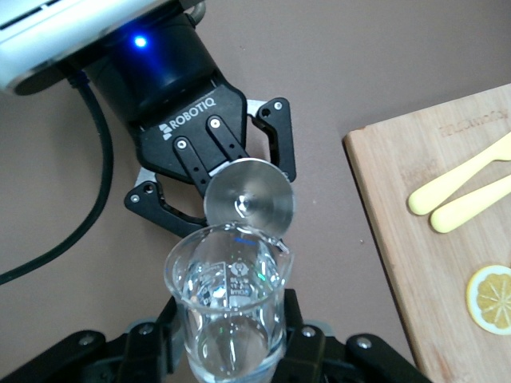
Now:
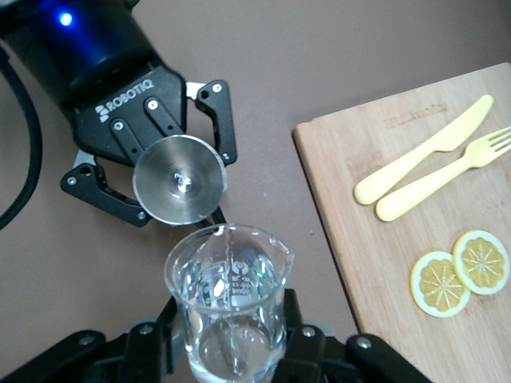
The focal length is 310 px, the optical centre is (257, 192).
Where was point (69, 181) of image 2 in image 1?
[133, 199]
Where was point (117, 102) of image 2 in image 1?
[180, 120]
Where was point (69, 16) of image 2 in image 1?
[143, 39]
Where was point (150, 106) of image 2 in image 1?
[213, 125]
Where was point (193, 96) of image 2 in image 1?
[253, 114]
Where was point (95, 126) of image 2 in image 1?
[158, 144]
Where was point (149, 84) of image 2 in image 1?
[211, 102]
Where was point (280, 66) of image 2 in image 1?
[330, 71]
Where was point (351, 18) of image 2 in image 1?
[405, 18]
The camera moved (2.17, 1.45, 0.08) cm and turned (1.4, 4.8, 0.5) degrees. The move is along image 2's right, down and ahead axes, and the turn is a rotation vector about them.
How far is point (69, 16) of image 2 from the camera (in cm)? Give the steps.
Same point in image 1: (143, 39)
Lens distortion: small
Without the rotation = (143, 39) rotated by (-1.4, -4.8, -0.5) degrees = (113, 44)
Shift in x = 113 - 69 = 44 px
Pixels from centre = 113 - 257 = -144 px
Depth = (focal length · move right - pixels from centre · move ahead) / shift = (310 · 2.17 - (-144) · 0.08) / 44 = (672.7 - (-11.52)) / 44 = 684.22 / 44 = 15.6 cm
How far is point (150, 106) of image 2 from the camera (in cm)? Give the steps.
Same point in image 1: (213, 125)
Lens distortion: small
Without the rotation = (213, 125) rotated by (-1.4, -4.8, -0.5) degrees = (186, 132)
Shift in x = 186 - 150 = 36 px
Pixels from centre = 186 - 257 = -71 px
Depth = (focal length · move right - pixels from centre · move ahead) / shift = (310 · 2.17 - (-71) · 0.08) / 36 = (672.7 - (-5.68)) / 36 = 678.38 / 36 = 18.8 cm
